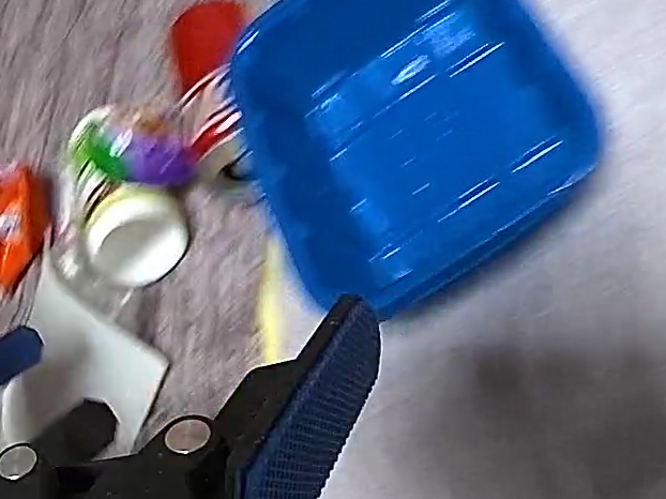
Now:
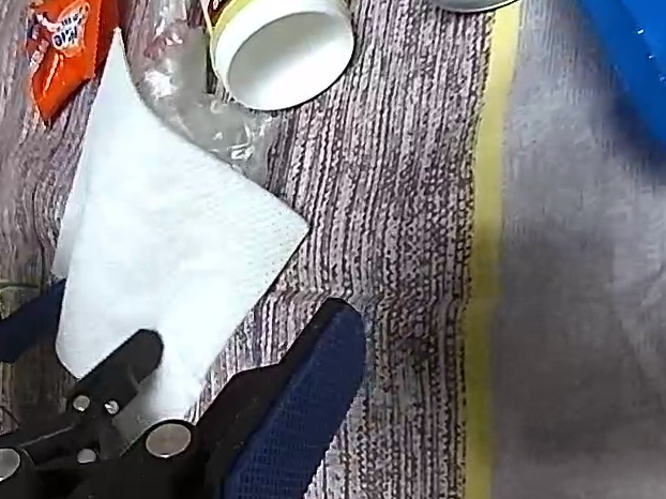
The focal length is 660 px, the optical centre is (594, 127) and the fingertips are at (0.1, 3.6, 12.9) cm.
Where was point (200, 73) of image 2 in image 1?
[95, 257]
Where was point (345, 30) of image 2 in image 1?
[179, 222]
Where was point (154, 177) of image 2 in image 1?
[67, 333]
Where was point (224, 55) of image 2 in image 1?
[93, 248]
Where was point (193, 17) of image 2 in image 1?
[78, 219]
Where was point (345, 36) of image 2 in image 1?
[179, 227]
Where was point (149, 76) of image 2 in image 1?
[61, 260]
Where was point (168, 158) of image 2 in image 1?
[74, 320]
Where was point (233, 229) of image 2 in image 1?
[118, 369]
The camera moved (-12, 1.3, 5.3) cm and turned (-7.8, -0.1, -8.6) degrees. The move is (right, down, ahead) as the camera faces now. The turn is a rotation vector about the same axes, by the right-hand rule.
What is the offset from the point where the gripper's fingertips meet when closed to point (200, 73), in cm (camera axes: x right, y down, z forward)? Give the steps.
Match in image 1: (95, 257)
Lens distortion: too large to triangulate
Depth: about 23.7 cm
Right of the camera: about -16.2 cm
Down from the camera: about -2.2 cm
Offset = (right, down, depth) - fingertips = (-16.2, -2.2, 23.7) - (0.1, 3.6, 12.9) = (-16.3, -5.8, 10.8) cm
Between the fingers? no
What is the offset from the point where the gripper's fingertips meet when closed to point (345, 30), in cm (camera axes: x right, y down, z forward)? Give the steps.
Match in image 1: (179, 222)
Lens distortion: too large to triangulate
Depth: about 22.9 cm
Right of the camera: about -9.2 cm
Down from the camera: about -3.6 cm
Offset = (right, down, depth) - fingertips = (-9.2, -3.6, 22.9) - (0.1, 3.6, 12.9) = (-9.3, -7.2, 10.0) cm
Between the fingers? no
